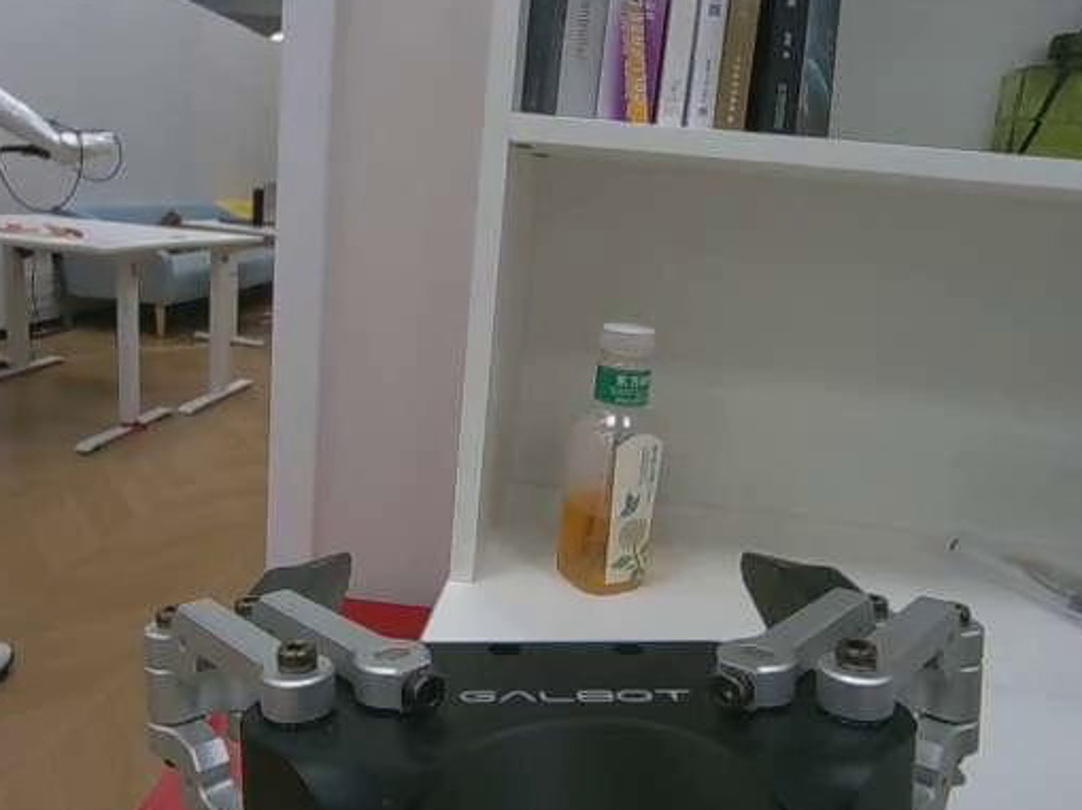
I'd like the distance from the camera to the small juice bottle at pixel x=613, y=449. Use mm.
Approx. 613 mm.
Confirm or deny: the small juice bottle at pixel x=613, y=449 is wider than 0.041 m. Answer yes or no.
Yes.
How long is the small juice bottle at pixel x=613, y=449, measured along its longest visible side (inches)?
Approx. 8.1 in.
